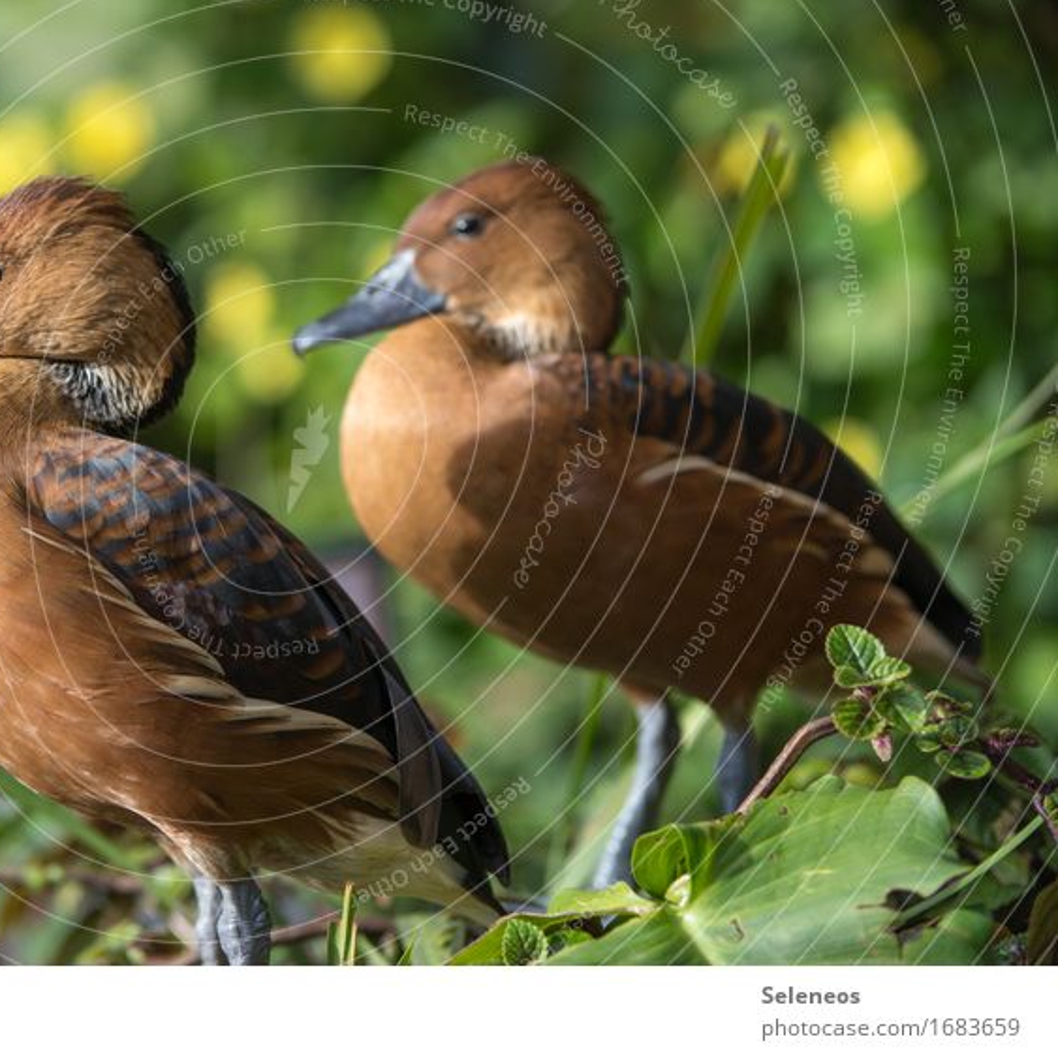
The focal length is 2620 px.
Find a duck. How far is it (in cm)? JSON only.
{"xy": [136, 583], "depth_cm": 72.4}
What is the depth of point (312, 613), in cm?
74.2
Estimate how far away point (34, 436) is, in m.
0.723
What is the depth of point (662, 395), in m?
0.859
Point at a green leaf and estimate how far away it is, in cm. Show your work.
Pixel: (807, 887)
Opposite edges: (551, 959), (949, 850)
Size in the image = √((949 - 551)² + (959 - 850)²) = 413 px
Actual size ≈ 12.4 cm
Depth = focal length × actual size / size in the image = 2620 × 12.4 / 413 = 78.7 cm
